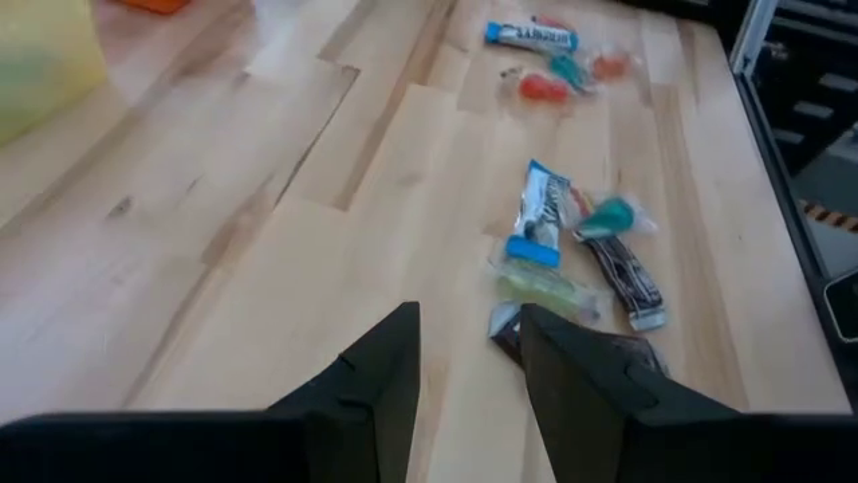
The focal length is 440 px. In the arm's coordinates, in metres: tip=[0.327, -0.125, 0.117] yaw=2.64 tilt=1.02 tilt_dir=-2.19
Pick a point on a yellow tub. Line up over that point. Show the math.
Yellow tub: at (51, 61)
Spot straight below the gripper: (406, 444)
Offset right in the image ≈ -0.246 m
Offset up in the image ≈ 0.215 m
Image right, in the arm's axes = (cos(yaw), sin(yaw)) = (cos(2.64), sin(2.64)) = (-0.877, 0.481)
Image up, in the arm's axes = (-sin(yaw), cos(yaw)) = (-0.481, -0.877)
Move = offset right * image right + offset up * image up = -0.246 * (-0.877, 0.481) + 0.215 * (-0.481, -0.877) = (0.112, -0.307) m
Target = tip + move = (0.327, -0.125) + (0.112, -0.307) = (0.439, -0.432) m
Length of the move = sqrt(0.112^2 + (-0.307)^2) = 0.327 m
Lined up to begin with (within 0.02 m)? 0.327 >= 0.02, so no
